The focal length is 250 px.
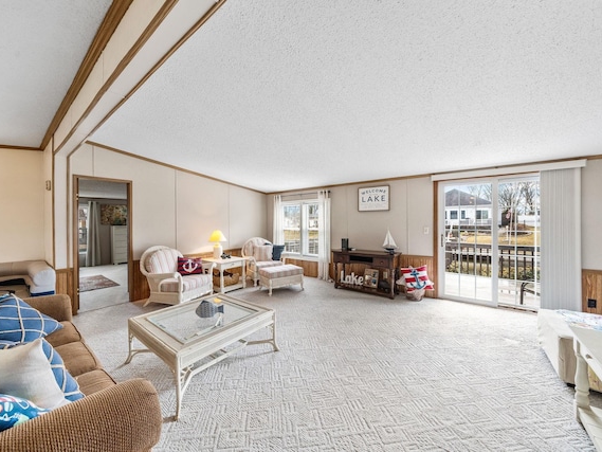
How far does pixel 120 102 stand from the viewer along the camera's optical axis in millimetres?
2092

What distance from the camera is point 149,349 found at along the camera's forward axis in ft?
6.15

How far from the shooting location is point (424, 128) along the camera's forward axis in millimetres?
2571

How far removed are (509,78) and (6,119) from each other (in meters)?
4.81

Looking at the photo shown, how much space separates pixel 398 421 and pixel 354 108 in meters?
2.44

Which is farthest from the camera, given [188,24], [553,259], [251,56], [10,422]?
[553,259]

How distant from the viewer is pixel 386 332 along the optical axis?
2.87m

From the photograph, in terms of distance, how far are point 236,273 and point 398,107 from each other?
4.29 metres

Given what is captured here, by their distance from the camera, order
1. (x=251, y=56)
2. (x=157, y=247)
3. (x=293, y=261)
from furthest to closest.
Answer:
1. (x=293, y=261)
2. (x=157, y=247)
3. (x=251, y=56)

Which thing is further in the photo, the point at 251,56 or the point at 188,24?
the point at 251,56

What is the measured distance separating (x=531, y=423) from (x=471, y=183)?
3.15 m

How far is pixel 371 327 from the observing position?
3.01 m

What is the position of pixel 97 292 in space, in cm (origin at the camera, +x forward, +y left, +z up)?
(453, 371, -122)

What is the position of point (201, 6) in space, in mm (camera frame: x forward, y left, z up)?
(1176, 470, 1036)

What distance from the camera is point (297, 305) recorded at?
382cm

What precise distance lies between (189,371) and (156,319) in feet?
1.79

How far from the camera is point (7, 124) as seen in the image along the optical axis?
9.37 feet

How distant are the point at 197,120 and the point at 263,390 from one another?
271 cm

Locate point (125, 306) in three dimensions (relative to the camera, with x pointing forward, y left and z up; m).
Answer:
(3.79, 2.68, -1.23)

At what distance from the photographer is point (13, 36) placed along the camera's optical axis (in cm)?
159

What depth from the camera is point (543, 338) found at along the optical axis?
2366mm

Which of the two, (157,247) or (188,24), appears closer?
(188,24)
